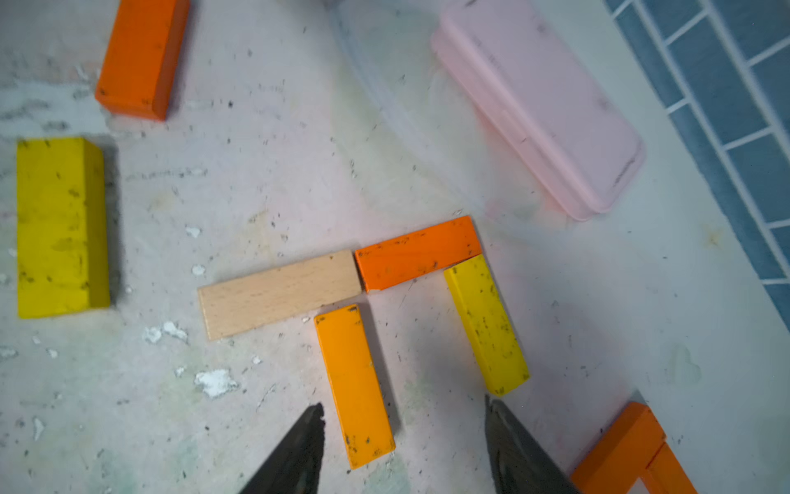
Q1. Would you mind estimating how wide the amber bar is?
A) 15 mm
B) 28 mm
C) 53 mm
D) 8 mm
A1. B) 28 mm

